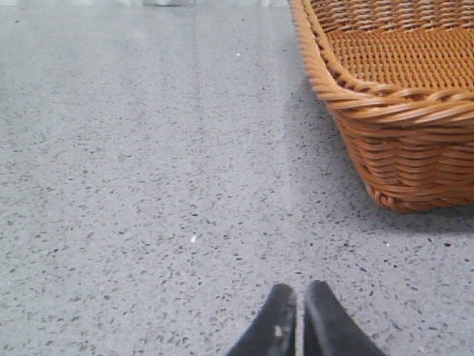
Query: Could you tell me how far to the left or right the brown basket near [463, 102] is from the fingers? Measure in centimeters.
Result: 6.1 centimeters right
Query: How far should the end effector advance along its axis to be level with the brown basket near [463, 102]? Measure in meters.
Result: 0.073 meters
